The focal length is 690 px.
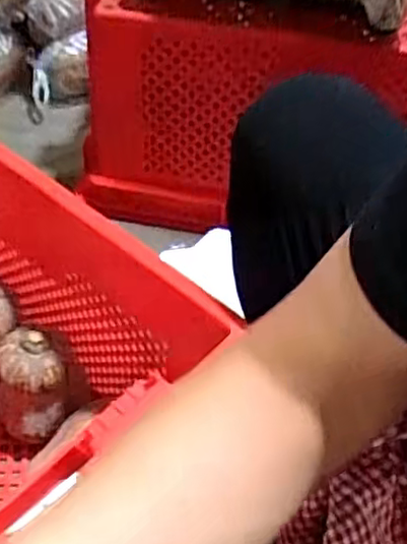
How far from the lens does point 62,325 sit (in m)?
0.800

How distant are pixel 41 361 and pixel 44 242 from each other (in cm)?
12.6

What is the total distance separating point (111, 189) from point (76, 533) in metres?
0.807

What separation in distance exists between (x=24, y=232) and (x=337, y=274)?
50.0 centimetres

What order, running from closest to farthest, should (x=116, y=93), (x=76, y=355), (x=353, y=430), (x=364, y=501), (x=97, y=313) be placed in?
1. (x=353, y=430)
2. (x=364, y=501)
3. (x=97, y=313)
4. (x=76, y=355)
5. (x=116, y=93)

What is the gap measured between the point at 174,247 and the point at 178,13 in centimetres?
32.3

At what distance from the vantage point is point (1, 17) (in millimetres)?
1196

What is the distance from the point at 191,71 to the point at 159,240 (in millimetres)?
259

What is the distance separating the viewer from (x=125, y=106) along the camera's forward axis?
98.9cm

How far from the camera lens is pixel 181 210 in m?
1.040

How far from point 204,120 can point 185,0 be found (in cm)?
15.0

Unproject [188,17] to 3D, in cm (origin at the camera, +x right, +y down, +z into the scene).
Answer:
(-2.0, -30.0, 85.1)

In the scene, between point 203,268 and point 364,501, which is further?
point 203,268

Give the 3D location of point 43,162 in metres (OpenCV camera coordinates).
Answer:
(-0.267, -0.179, 1.145)

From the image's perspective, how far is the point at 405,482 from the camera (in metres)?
0.403

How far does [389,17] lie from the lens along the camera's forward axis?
0.783 meters

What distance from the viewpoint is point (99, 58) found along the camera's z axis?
913 mm

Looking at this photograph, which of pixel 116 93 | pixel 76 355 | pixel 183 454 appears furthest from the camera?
pixel 116 93

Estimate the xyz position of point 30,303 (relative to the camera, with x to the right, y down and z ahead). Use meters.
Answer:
(-0.211, 0.039, 0.825)

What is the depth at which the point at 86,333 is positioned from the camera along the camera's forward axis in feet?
2.495

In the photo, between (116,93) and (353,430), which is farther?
(116,93)

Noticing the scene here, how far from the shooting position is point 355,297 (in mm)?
301

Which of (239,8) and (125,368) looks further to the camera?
(239,8)
